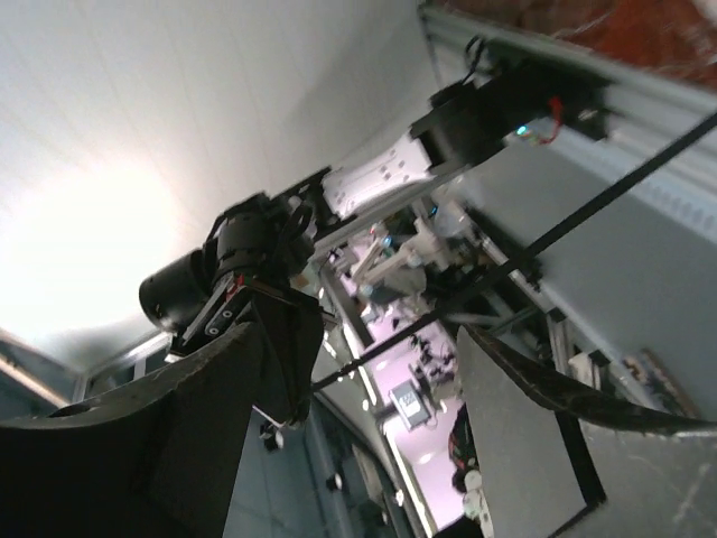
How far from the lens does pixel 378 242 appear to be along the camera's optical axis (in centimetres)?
156.4

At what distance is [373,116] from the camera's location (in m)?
0.807

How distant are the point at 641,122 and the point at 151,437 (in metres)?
0.446

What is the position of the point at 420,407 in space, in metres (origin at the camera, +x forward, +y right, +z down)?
(3.766, 0.508, 1.158)

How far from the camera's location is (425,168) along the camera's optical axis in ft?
1.569

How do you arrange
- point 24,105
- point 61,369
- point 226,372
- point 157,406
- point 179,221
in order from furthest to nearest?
point 61,369
point 179,221
point 24,105
point 226,372
point 157,406

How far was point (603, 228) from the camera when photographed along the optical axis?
0.535m

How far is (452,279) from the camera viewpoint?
401.6 centimetres

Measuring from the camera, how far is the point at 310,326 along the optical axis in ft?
0.904

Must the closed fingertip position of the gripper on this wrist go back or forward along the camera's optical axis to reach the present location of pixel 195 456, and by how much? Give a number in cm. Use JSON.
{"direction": "back", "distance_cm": 5.7}

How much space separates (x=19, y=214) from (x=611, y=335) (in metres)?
0.977

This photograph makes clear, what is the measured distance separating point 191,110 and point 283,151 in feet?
0.557

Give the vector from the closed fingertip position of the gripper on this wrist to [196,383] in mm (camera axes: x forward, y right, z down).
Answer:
(-57, -29, 6)

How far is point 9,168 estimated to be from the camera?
0.674 m

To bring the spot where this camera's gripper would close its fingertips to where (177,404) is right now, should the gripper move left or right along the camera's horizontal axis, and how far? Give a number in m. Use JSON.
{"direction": "left", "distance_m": 0.029}

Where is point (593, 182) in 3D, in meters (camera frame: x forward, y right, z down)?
(0.500, 0.265, -0.103)

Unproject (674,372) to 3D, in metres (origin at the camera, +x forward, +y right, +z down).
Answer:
(0.553, 0.399, 0.128)

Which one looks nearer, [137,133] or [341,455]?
[137,133]

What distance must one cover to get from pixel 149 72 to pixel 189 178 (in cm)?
18.4

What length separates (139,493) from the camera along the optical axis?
0.069 meters

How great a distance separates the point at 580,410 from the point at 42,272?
96.7 centimetres

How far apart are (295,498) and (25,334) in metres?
3.731

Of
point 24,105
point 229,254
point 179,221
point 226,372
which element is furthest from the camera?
point 179,221

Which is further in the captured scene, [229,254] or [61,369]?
[61,369]

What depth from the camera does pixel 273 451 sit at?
4086 mm

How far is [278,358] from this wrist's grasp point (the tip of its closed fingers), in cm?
10.2

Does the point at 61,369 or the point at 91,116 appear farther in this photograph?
the point at 61,369
